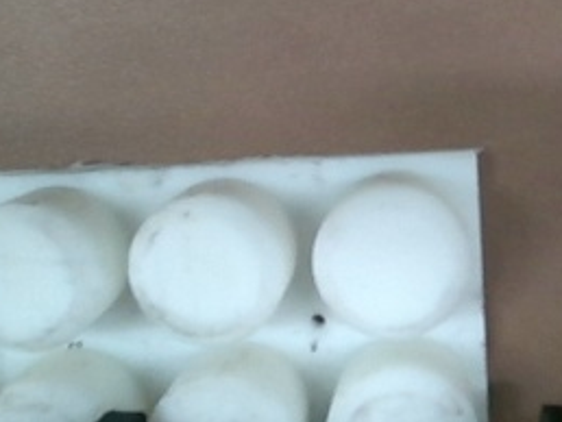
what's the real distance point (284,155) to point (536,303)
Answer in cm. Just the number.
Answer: 5.7
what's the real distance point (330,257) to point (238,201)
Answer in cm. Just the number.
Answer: 1.9
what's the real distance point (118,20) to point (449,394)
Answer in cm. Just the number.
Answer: 9.3
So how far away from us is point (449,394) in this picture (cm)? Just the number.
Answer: 15.1
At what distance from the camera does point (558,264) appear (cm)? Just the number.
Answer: 15.9
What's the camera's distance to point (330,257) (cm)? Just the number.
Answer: 15.0
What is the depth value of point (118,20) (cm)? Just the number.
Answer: 16.4
